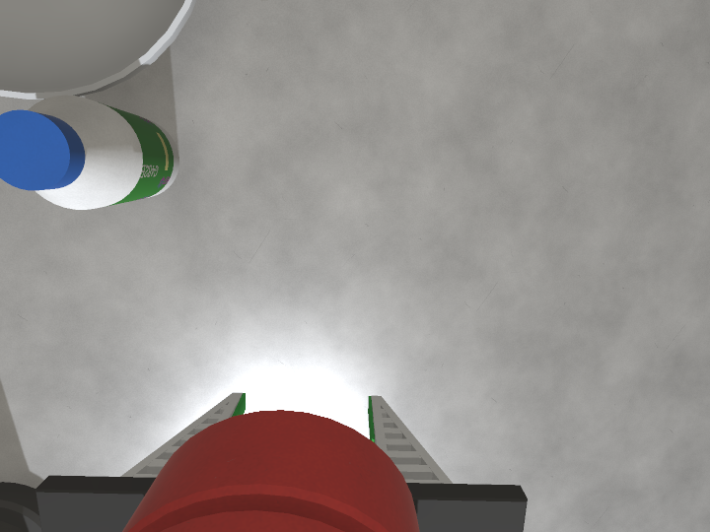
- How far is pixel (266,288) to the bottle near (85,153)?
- Best guess: 157 millimetres.
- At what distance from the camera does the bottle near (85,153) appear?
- The camera is 184 millimetres from the bottle near (85,153).
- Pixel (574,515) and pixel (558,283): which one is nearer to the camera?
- Pixel (558,283).
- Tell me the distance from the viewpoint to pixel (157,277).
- Looks like 307 millimetres.
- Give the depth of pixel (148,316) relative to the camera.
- Depth: 312 millimetres.
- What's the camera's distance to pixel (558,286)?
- Looks like 352 millimetres.
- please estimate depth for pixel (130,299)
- Estimated at 307 millimetres.
